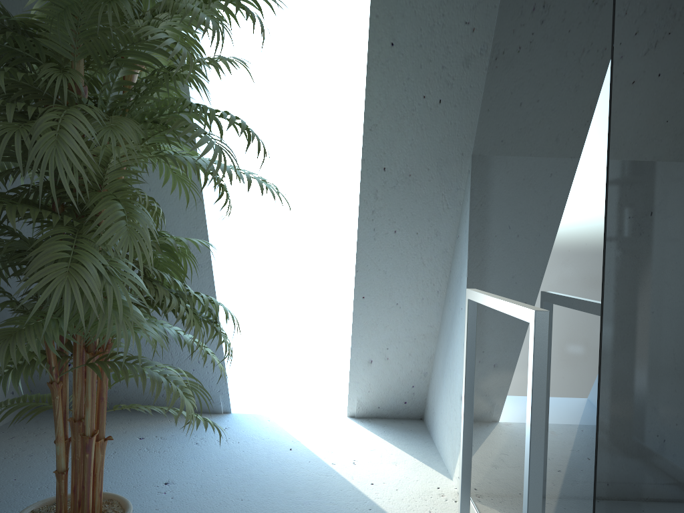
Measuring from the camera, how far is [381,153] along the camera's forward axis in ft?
7.82

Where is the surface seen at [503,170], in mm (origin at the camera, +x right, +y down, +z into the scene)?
(517, -274, 1891)

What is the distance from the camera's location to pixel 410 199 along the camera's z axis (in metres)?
2.51

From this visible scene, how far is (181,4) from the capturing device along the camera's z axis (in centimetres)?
138

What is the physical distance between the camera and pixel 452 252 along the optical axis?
105 inches

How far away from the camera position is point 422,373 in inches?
125

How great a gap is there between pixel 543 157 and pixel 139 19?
1085 millimetres

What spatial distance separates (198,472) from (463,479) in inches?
48.9

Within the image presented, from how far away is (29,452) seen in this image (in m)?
2.68

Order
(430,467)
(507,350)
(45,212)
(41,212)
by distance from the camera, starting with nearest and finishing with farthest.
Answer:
(45,212) < (41,212) < (507,350) < (430,467)

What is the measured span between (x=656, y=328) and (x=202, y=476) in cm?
196

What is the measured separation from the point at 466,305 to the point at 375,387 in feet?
5.19

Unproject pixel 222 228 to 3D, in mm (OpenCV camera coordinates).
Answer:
(-597, -139, 2964)

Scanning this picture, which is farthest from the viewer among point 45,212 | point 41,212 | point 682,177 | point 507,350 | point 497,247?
point 682,177

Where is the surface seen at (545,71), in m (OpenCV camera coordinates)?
(0.53, -0.48, 1.53)

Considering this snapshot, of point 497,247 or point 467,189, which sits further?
point 467,189

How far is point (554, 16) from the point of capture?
1.48 metres

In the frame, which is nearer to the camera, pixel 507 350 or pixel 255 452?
pixel 507 350

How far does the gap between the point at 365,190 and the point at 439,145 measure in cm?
36

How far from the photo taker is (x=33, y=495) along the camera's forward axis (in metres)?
2.23

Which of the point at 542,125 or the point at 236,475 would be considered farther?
the point at 236,475

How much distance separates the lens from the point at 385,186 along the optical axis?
2.48 metres

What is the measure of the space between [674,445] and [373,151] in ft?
5.60
